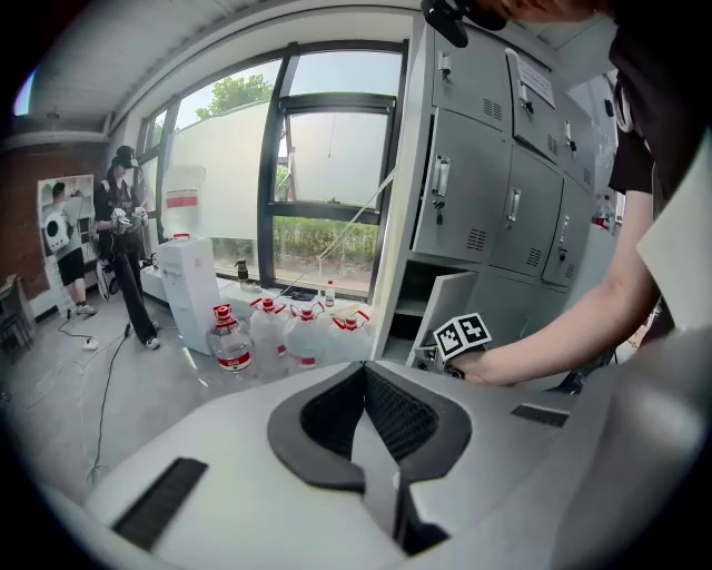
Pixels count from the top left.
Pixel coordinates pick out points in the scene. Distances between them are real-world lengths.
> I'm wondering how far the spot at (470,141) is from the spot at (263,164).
Approximately 1.302 m.
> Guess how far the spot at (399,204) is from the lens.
Approximately 0.596 m.
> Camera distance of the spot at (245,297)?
Approximately 1.163 m.
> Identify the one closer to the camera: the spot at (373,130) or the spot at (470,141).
The spot at (470,141).
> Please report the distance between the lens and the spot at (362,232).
Approximately 1.227 m.
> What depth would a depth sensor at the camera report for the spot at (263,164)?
Approximately 0.990 m.
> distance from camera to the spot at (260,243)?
Approximately 1.209 m.
